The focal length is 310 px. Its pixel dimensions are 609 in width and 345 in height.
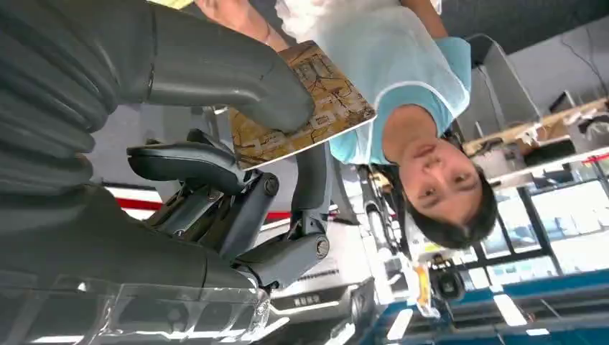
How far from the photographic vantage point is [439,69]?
702 millimetres

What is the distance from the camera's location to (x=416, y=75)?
2.298 feet

